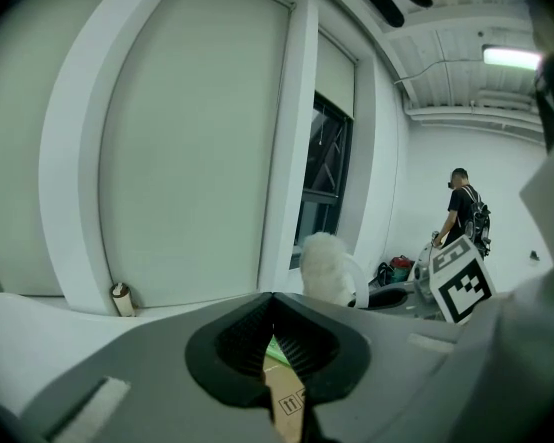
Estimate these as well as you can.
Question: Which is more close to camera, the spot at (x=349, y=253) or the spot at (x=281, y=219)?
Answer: the spot at (x=281, y=219)

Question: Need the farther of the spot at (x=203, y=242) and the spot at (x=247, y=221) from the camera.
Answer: the spot at (x=247, y=221)

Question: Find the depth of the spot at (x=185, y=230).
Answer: 63.7 cm

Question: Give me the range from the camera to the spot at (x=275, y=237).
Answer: 75.9 cm

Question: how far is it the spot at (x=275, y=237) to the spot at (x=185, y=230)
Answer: 43.6 cm

